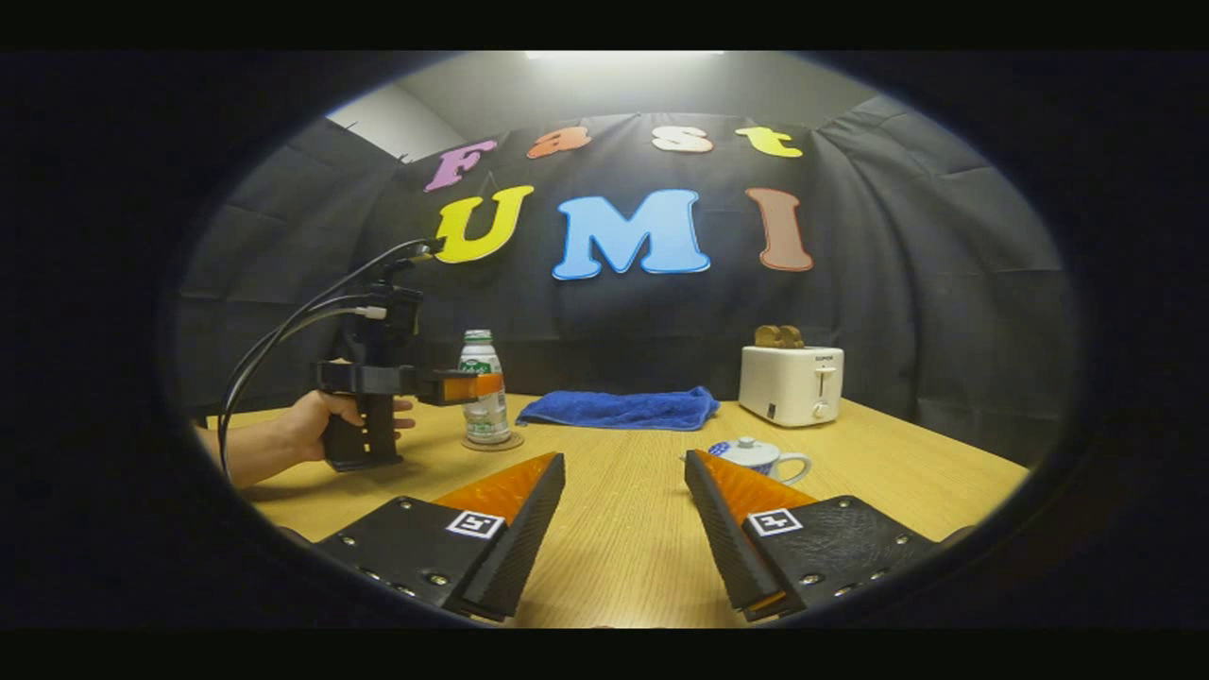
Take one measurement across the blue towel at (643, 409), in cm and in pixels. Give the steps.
Actual span ≈ 36.0 cm
Edge pixels: (519, 414), (718, 407)
Span in pixels = sqrt((718 - 519)^2 + (414 - 407)^2) = 199 px
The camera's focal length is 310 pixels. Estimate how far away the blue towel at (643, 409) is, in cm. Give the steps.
Depth = focal length * actual span / span in pixels = 310 * 36.0 / 199 = 56.1 cm
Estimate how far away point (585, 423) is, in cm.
51.9
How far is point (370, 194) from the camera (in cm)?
72.0
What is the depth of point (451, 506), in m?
0.091
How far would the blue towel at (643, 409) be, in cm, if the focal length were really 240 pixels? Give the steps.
Depth = focal length * actual span / span in pixels = 240 * 36.0 / 199 = 43.4 cm
